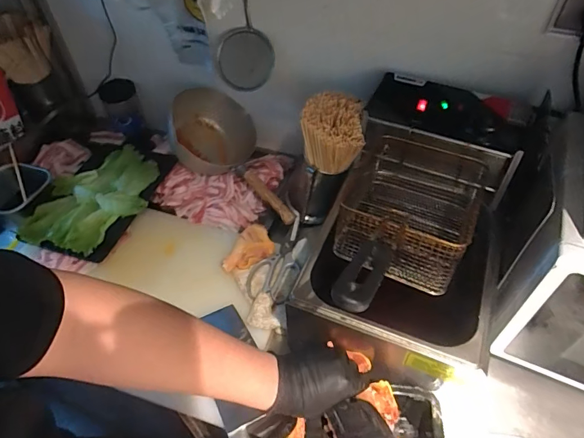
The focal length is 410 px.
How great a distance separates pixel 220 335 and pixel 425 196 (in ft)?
1.459

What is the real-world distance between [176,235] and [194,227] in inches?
1.54

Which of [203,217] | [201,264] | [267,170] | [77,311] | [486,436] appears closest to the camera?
[77,311]

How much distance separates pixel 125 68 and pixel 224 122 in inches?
10.20

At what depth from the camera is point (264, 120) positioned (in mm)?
958

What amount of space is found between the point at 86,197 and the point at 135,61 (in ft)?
1.076

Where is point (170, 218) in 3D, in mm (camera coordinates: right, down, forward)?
(-254, -1, 859)

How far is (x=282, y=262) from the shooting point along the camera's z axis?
0.777 meters

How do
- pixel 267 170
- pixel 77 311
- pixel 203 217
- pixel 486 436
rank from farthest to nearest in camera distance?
pixel 267 170 → pixel 203 217 → pixel 486 436 → pixel 77 311

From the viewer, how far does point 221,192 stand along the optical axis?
2.950 ft

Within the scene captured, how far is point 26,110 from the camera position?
1.043 metres

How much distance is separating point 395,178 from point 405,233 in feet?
0.727

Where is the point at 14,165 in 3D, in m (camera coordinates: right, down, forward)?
(-0.580, -0.111, 0.857)

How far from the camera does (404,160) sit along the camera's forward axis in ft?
2.282

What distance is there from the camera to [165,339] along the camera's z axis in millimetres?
381

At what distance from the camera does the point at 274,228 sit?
866 millimetres

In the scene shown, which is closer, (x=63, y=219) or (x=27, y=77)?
(x=63, y=219)

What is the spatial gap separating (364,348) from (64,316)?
0.414m

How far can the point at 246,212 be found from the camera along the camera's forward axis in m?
0.882

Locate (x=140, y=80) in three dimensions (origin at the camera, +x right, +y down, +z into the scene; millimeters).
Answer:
(-363, -332, 979)

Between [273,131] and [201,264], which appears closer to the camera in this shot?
[201,264]

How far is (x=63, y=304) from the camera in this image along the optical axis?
329 mm

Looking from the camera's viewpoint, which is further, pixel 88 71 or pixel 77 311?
pixel 88 71
